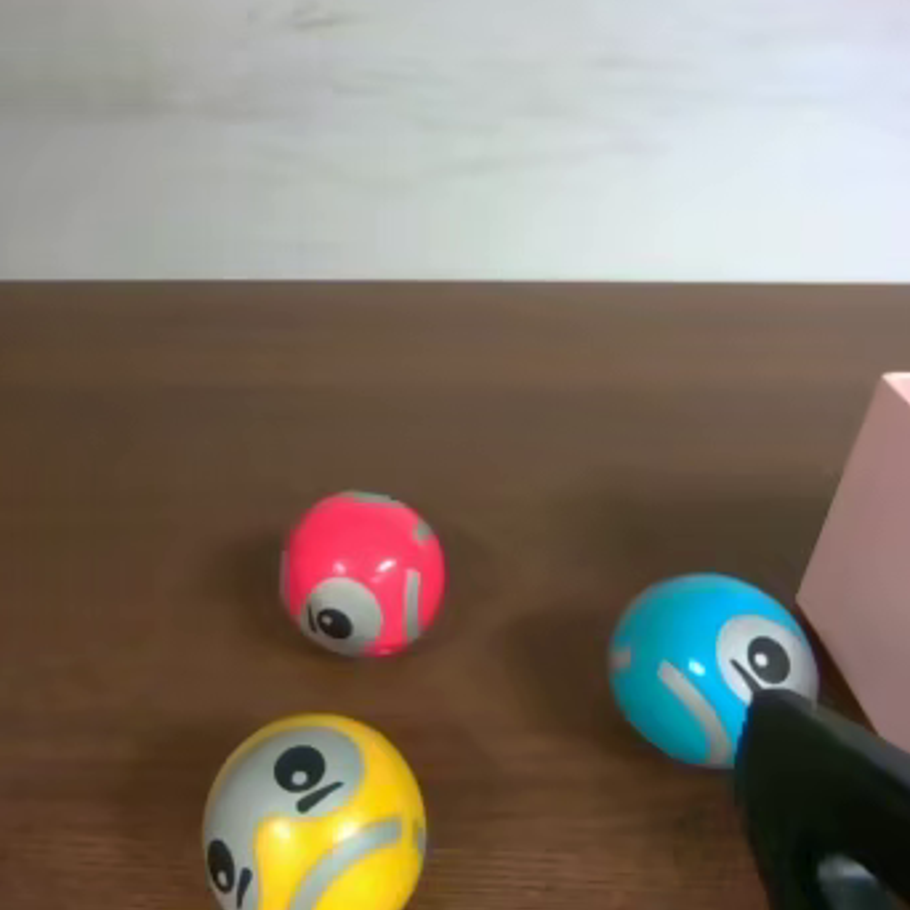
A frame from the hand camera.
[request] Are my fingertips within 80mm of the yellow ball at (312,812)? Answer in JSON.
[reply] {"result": false}
